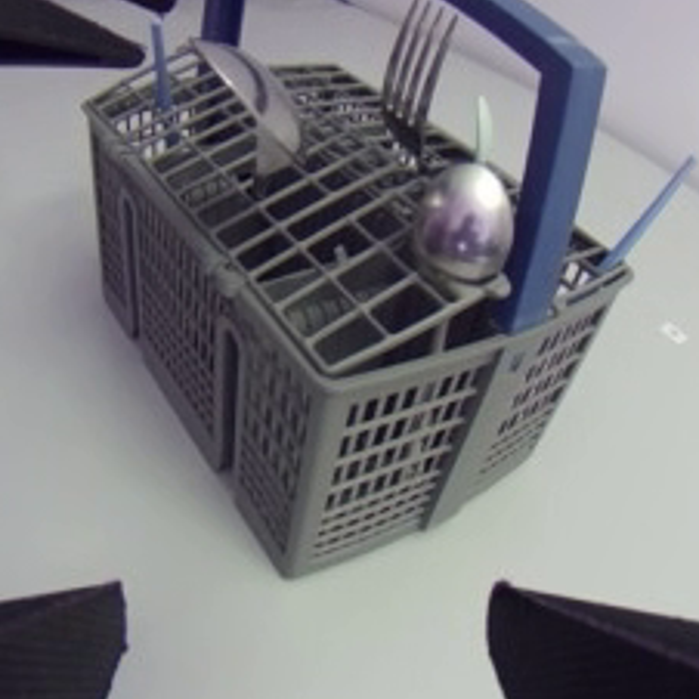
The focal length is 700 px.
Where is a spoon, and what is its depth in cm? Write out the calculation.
Location: (465, 208)
Edge pixels: (412, 224), (514, 224)
Size in the image = 514 - 412 = 102 px
Physical size ≈ 2.9 cm
Distance = focal length × physical size / size in the image = 700 × 2.9 / 102 = 19.9 cm
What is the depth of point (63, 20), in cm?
14.1
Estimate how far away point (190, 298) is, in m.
0.264
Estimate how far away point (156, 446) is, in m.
0.320
